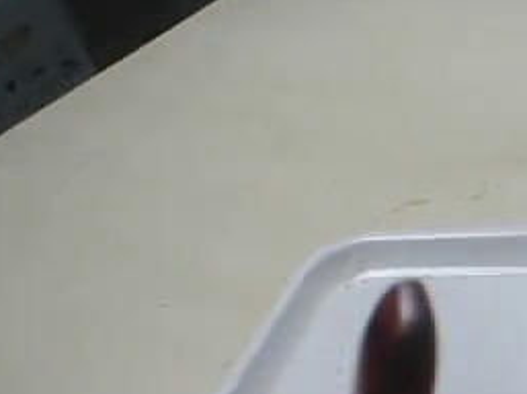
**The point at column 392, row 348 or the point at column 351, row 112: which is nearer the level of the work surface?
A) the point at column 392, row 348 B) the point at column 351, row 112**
B

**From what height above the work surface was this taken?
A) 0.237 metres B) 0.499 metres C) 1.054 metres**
A

